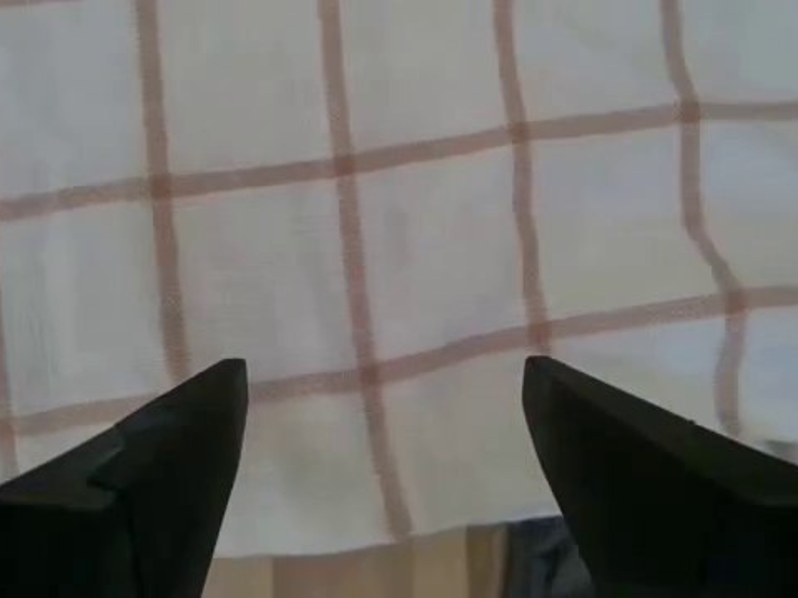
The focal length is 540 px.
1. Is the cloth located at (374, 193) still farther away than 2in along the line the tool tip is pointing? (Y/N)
Y
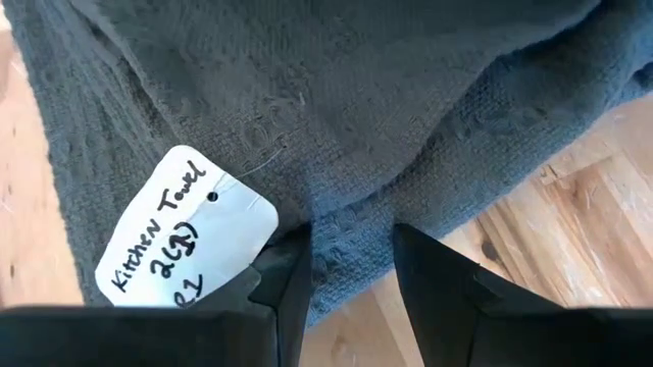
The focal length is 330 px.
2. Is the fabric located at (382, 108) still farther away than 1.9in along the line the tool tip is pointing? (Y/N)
N
